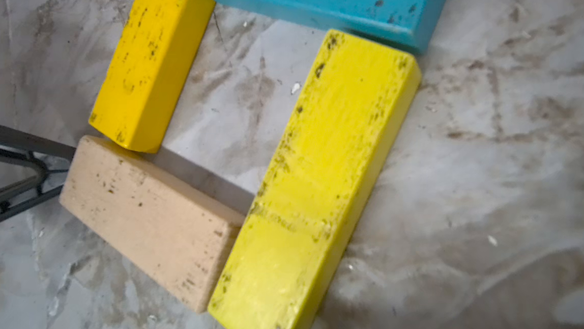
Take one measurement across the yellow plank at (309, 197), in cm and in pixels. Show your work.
Physical size ≈ 3.0 cm
Edge pixels: (264, 177), (357, 219)
Size in the image = sqrt((357 - 264)^2 + (219 - 177)^2) = 102 px
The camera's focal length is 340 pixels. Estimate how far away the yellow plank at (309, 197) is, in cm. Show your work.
Depth = focal length * physical size / size in the image = 340 * 3.0 / 102 = 10.0 cm
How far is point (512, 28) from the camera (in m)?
0.094
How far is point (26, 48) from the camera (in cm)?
20.5
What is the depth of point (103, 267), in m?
0.149
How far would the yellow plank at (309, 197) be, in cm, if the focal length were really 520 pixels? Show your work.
Depth = focal length * physical size / size in the image = 520 * 3.0 / 102 = 15.3 cm
